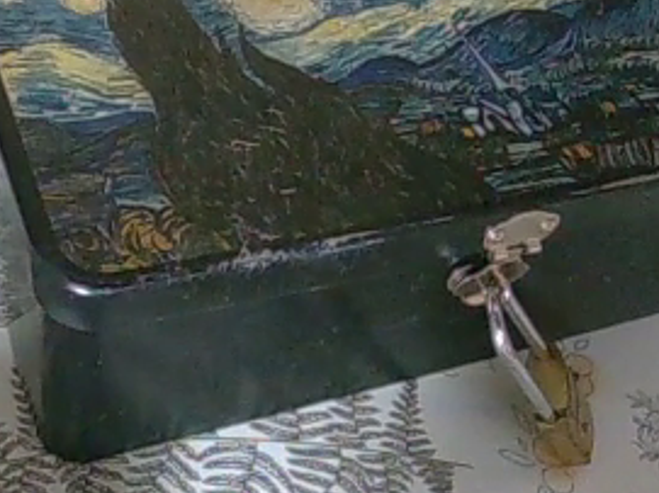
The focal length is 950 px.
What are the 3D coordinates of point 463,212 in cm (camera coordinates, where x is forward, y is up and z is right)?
(24.0, 0.8, 3.2)

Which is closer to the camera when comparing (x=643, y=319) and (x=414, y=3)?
(x=414, y=3)

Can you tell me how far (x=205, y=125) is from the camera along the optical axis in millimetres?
237

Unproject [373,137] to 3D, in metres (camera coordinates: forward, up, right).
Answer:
(0.249, 0.028, 0.011)

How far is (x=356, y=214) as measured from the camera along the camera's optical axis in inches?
9.06

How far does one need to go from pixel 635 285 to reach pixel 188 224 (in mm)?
170

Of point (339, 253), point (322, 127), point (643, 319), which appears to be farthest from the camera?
point (643, 319)

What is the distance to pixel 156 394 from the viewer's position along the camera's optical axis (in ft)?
0.802

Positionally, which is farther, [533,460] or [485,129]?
[533,460]

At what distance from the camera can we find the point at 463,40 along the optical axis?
28.5 centimetres

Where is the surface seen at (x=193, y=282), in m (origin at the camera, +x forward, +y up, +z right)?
(0.209, -0.008, -0.031)

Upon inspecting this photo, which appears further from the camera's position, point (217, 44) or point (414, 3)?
point (414, 3)

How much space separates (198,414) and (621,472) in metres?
0.136

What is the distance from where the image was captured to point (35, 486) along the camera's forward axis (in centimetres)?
25.4

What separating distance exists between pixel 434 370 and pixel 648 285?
77 millimetres

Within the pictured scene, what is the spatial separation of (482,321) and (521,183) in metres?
0.057

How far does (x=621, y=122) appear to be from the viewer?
0.277m

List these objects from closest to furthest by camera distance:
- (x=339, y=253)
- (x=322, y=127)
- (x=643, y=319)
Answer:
(x=339, y=253) < (x=322, y=127) < (x=643, y=319)

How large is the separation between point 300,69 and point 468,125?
0.047 m

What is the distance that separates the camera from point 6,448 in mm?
258

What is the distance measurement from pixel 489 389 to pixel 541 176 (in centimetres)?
8.8

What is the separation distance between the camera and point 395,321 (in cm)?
26.9

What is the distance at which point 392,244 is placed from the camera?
0.233 m
